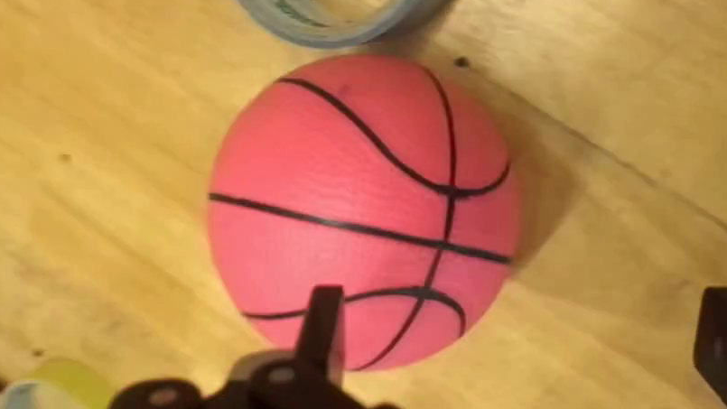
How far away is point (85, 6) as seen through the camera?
0.351m

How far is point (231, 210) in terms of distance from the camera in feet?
0.751

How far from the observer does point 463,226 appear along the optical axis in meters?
0.224

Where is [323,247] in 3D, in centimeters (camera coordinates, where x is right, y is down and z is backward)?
(-1.3, 1.4, -21.7)

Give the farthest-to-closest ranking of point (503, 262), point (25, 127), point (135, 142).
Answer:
1. point (25, 127)
2. point (135, 142)
3. point (503, 262)

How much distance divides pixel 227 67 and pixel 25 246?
19.0 centimetres

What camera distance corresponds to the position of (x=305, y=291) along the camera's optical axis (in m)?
0.223

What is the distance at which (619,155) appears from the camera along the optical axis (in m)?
0.274

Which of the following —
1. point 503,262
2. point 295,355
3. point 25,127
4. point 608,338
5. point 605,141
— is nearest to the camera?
point 295,355

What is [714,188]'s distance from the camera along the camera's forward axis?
0.864ft

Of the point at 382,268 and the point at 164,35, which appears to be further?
the point at 164,35

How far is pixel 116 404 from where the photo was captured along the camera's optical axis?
10.6 cm

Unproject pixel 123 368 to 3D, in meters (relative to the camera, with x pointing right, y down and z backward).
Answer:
(-0.149, 0.103, -0.420)

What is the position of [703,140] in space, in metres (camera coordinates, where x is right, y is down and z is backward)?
(0.137, -0.026, -0.260)

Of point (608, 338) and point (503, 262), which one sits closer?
point (503, 262)

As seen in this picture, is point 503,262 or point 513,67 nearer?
point 503,262

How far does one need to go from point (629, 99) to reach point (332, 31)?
0.405 feet

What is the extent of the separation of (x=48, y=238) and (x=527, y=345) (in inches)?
11.37

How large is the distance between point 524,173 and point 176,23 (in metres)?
0.185

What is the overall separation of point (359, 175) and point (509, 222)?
6.5 cm

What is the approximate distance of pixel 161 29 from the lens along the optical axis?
338 millimetres

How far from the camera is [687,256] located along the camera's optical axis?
0.275 metres

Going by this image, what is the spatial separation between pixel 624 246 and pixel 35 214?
13.14 inches
